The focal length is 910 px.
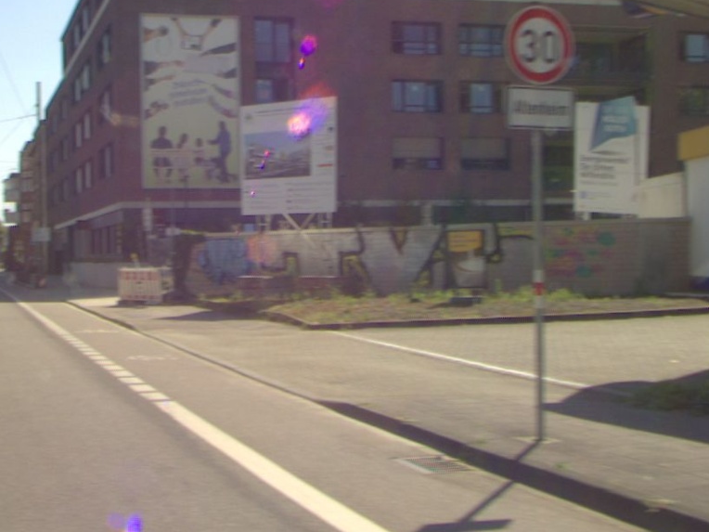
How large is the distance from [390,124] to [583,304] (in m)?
29.9

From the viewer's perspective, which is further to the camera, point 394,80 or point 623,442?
point 394,80

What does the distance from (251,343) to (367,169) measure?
31.6m

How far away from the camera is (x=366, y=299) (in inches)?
888

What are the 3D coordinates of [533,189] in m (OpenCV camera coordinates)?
(9.38, -3.92, 51.13)

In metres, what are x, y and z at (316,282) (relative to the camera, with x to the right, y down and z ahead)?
(-1.06, 0.44, 24.64)

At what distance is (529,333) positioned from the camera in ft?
53.6

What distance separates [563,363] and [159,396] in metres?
5.74

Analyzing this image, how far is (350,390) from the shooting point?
11.1 meters

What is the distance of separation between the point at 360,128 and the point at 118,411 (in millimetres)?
39461

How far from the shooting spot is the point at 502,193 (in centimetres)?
5049

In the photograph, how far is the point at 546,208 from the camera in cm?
5165

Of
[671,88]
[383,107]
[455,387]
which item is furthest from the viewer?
[671,88]

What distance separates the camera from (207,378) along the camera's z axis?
12133 mm

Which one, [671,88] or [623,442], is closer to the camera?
[623,442]

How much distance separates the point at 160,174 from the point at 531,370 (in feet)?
113

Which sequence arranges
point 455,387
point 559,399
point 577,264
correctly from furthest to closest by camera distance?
point 577,264 → point 455,387 → point 559,399

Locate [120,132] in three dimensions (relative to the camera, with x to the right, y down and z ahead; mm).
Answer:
(-11515, -6325, 43735)

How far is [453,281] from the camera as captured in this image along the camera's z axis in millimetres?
20324

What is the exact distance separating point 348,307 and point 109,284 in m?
25.3

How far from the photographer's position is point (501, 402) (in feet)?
33.0

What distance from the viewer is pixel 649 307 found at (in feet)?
60.2

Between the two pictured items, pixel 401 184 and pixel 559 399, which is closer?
pixel 559 399
